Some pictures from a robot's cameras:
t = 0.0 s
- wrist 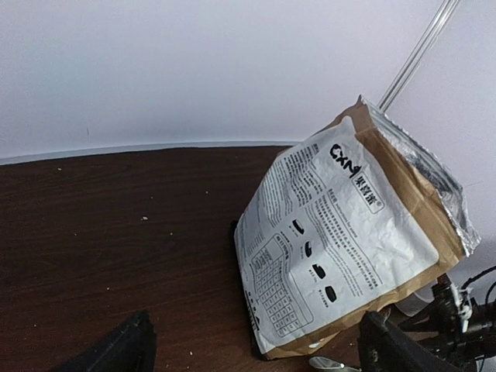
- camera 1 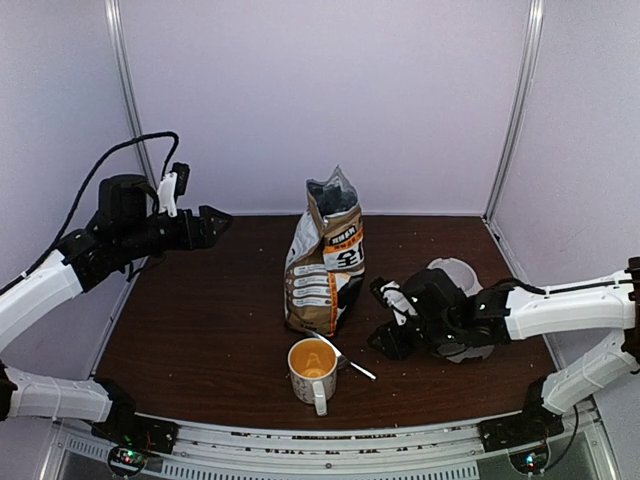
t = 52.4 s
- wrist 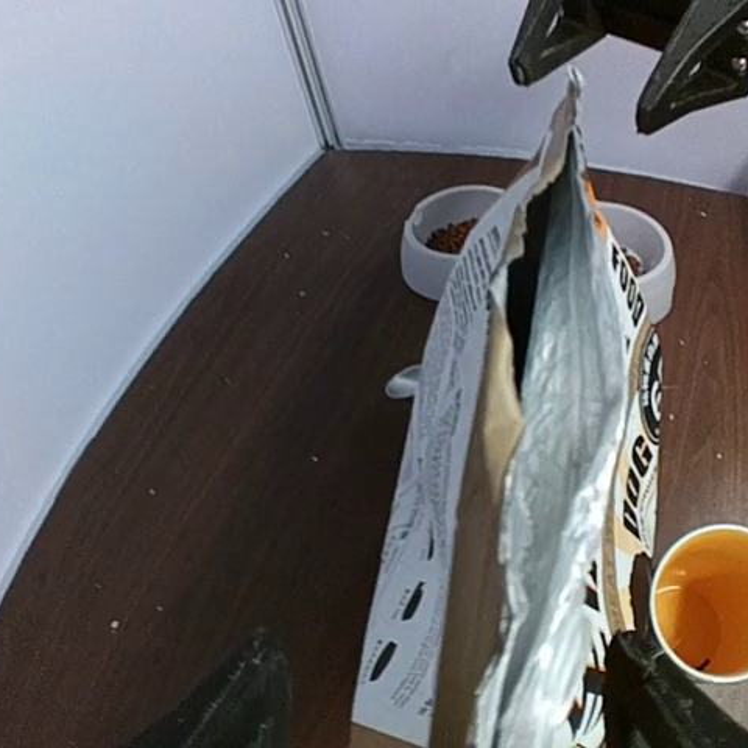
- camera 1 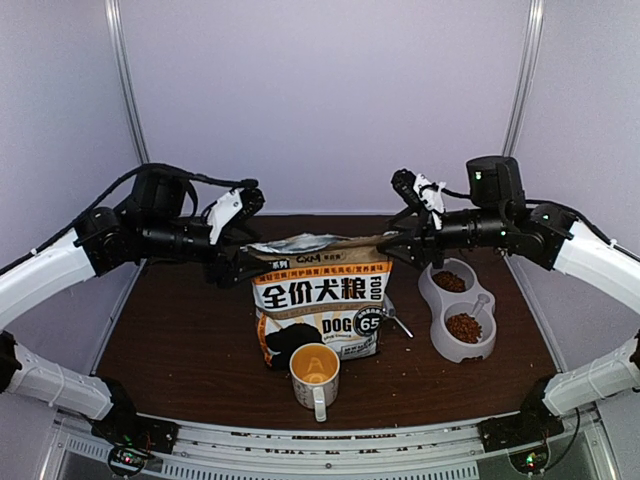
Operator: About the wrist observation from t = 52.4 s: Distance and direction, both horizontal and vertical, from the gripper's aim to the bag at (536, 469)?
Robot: Right: 15mm and up: 39mm.
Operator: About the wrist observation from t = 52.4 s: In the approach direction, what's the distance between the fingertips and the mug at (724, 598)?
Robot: 158mm.
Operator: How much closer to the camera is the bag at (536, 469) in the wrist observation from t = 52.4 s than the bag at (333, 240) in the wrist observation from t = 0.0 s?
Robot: 154mm.
